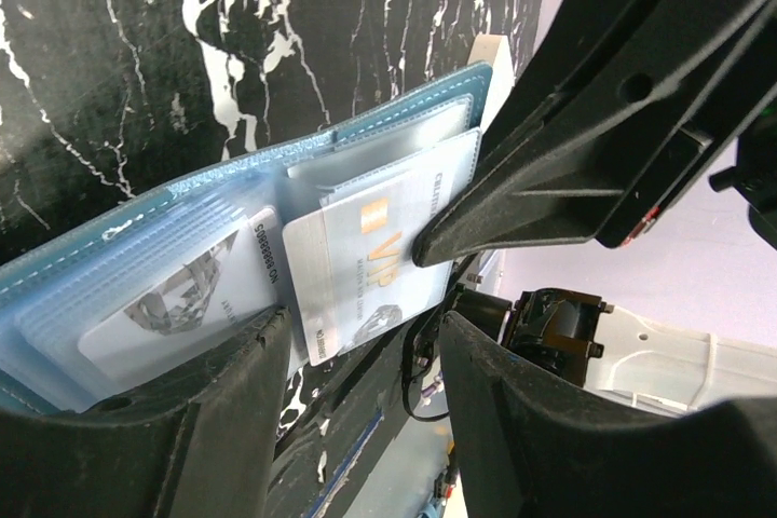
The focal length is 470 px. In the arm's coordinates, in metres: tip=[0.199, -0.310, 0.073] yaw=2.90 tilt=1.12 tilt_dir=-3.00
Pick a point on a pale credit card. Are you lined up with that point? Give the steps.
Pale credit card: pixel (364, 288)
Where the gripper would land if lowered straight down: (334, 309)
Error right in the image ≈ 0.009 m
Error up in the image ≈ 0.004 m
Image right, in the arm's axes = (cos(yaw), sin(yaw)) = (cos(2.90), sin(2.90)) = (-0.971, 0.239)
Image up, in the arm's axes = (-sin(yaw), cos(yaw)) = (-0.239, -0.971)
Move = error right × image right + error up × image up = 0.009 × (-0.971, 0.239) + 0.004 × (-0.239, -0.971) = (-0.010, -0.002) m
Target = tip + move = (0.199, -0.310) + (-0.010, -0.002) = (0.189, -0.312) m
Distance to move = √((-0.010)² + (-0.002)²) = 0.010 m
Lined up (within 0.02 m)? 0.010 < 0.02, so yes
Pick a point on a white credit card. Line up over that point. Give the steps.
White credit card: pixel (192, 310)
Where the gripper would land if lowered straight down: (334, 309)
Error right in the image ≈ -0.040 m
Error up in the image ≈ 0.019 m
Image right, in the arm's axes = (cos(yaw), sin(yaw)) = (cos(2.90), sin(2.90)) = (-0.971, 0.239)
Image up, in the arm's axes = (-sin(yaw), cos(yaw)) = (-0.239, -0.971)
Move = error right × image right + error up × image up = -0.040 × (-0.971, 0.239) + 0.019 × (-0.239, -0.971) = (0.034, -0.028) m
Target = tip + move = (0.199, -0.310) + (0.034, -0.028) = (0.233, -0.338) m
Distance to move = √(0.034² + (-0.028)²) = 0.044 m
Already lined up (within 0.02 m)? 0.044 ≥ 0.02, so no
